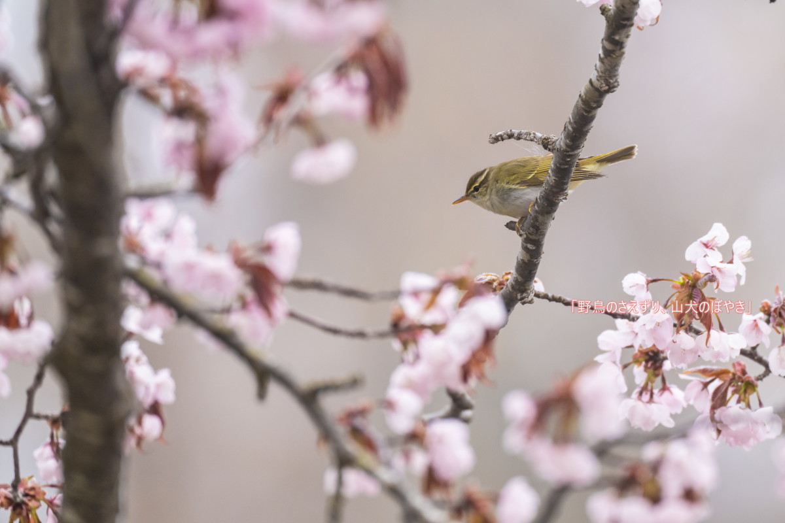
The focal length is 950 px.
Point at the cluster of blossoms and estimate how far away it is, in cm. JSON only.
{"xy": [209, 271], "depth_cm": 58.6}
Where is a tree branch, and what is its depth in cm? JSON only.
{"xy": [341, 289], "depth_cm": 59.6}
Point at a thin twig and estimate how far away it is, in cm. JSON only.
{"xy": [341, 330], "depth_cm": 61.8}
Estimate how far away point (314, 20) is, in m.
0.534
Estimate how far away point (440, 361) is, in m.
0.616
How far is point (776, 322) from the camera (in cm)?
82.3
